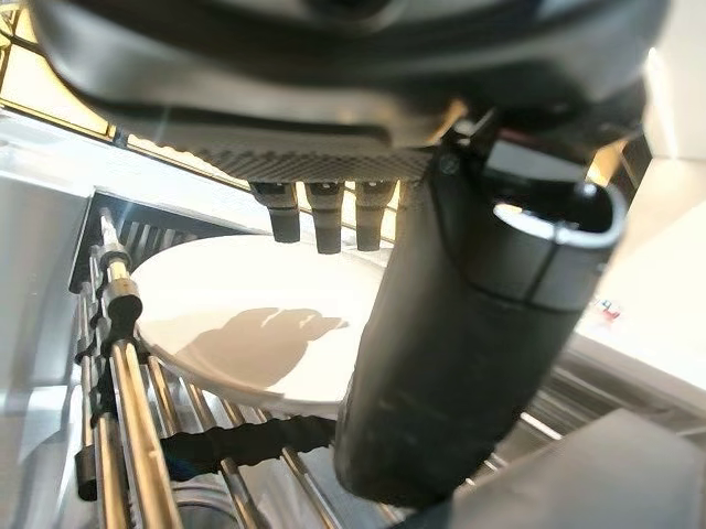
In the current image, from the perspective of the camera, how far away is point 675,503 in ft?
0.268

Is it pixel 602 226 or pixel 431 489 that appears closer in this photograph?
pixel 602 226

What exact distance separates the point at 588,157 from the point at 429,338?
0.041 m

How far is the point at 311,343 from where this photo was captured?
0.193 m

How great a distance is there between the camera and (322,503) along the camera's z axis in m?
0.147

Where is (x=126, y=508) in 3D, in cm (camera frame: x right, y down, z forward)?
(-6.2, 6.0, 8.6)

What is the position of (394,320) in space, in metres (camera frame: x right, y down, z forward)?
(0.006, 0.009, 0.066)

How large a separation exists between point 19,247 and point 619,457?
0.375 meters

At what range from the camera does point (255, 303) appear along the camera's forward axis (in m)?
0.212

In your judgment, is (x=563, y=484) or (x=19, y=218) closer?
(x=563, y=484)

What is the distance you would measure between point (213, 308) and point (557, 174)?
0.608 feet

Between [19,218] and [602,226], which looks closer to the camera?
[602,226]

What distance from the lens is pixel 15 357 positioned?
0.894 feet

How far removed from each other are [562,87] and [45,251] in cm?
34.7

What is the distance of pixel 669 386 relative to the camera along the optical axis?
22.0 cm

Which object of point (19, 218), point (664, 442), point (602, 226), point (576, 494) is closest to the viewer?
point (602, 226)

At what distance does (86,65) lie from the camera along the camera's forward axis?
1.79 inches

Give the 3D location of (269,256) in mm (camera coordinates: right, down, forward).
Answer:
(-71, -15, 246)

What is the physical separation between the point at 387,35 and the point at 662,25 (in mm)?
40

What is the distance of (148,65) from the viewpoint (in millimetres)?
45

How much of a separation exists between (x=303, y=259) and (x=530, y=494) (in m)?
0.208

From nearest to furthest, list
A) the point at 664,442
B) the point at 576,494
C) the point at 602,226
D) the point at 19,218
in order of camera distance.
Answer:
1. the point at 602,226
2. the point at 576,494
3. the point at 664,442
4. the point at 19,218

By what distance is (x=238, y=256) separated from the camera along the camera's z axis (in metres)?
0.234
